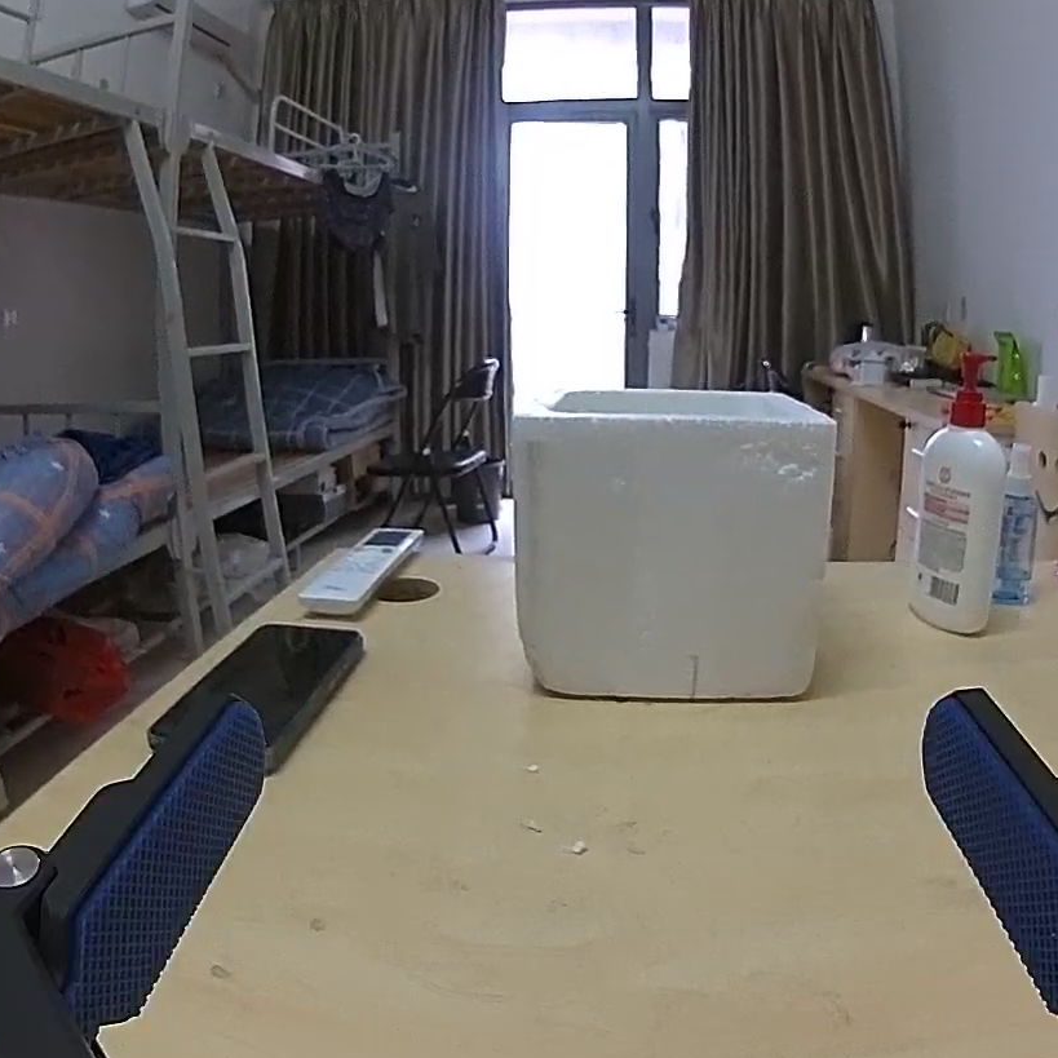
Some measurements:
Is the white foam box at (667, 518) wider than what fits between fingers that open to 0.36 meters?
No.
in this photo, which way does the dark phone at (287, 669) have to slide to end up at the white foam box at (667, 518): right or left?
Right.
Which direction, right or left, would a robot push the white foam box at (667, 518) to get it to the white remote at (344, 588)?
Left.
